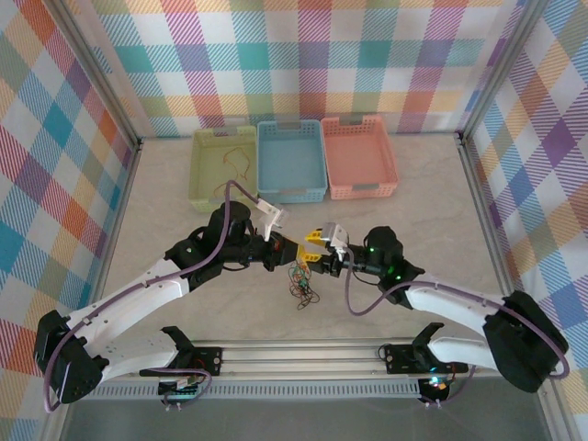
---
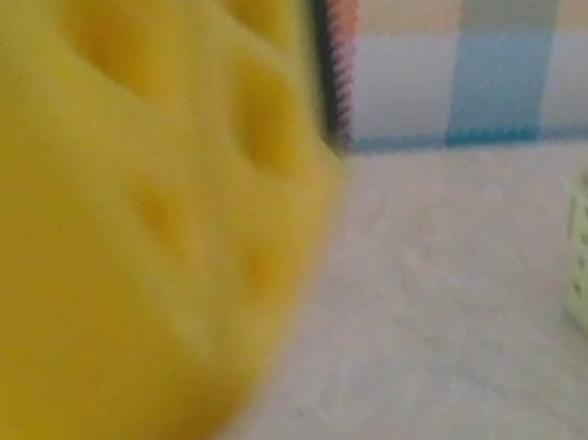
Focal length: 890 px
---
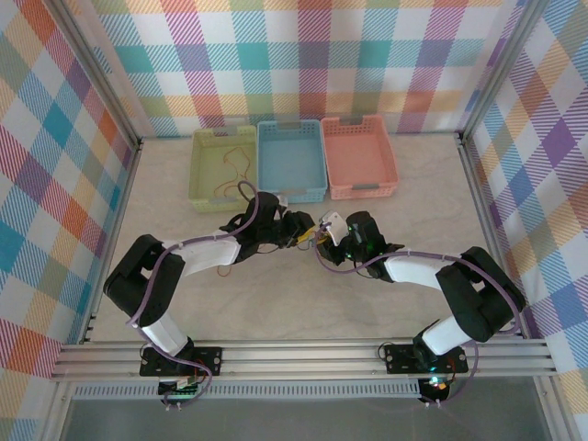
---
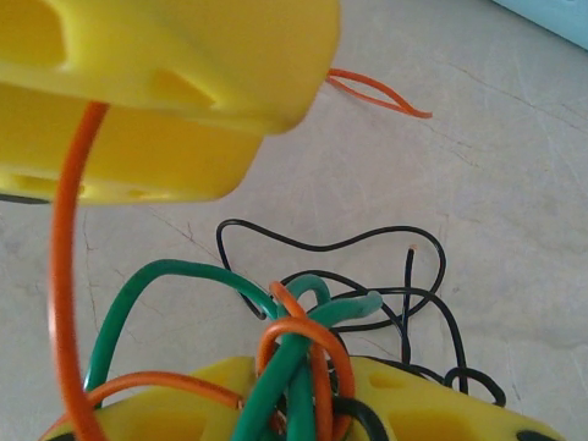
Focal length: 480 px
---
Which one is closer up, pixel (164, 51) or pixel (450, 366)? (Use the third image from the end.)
pixel (164, 51)
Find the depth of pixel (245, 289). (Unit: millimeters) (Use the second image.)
71 mm
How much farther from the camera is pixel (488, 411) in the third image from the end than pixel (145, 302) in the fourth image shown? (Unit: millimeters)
254 mm
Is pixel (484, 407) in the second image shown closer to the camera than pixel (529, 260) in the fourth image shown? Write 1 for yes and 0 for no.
0
